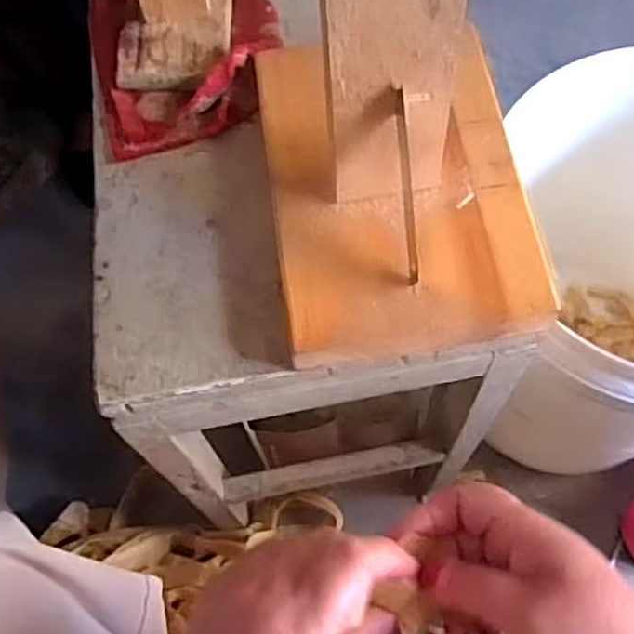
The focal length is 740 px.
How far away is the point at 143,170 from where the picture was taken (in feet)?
1.544

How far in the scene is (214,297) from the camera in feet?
1.392

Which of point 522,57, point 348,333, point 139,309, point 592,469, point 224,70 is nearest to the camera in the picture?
point 348,333

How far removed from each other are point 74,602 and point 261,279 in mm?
223

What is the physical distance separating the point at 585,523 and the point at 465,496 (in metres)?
0.535

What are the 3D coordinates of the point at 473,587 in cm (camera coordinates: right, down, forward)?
(6.6, 11.4, 30.9)

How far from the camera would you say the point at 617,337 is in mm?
869

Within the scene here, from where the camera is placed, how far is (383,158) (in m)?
0.380

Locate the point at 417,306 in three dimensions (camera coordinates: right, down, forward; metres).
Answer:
(0.053, -0.005, 0.389)

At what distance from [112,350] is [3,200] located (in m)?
0.637

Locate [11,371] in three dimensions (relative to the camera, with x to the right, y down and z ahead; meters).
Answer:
(-0.351, 0.063, 0.837)

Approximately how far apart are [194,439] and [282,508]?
27.0 centimetres

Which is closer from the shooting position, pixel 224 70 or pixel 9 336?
pixel 224 70

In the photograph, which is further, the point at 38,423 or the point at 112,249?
the point at 38,423

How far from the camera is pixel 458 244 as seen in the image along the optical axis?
401mm

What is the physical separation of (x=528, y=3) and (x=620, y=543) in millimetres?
786

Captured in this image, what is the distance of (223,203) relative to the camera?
45.3 cm

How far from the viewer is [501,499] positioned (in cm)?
32.8

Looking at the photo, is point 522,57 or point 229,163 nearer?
point 229,163

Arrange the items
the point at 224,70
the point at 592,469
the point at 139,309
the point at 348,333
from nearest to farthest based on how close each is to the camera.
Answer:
the point at 348,333, the point at 139,309, the point at 224,70, the point at 592,469

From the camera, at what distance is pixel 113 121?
488 mm

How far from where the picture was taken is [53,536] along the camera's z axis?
30.38 inches

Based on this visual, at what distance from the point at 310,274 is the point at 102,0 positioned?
0.296 metres
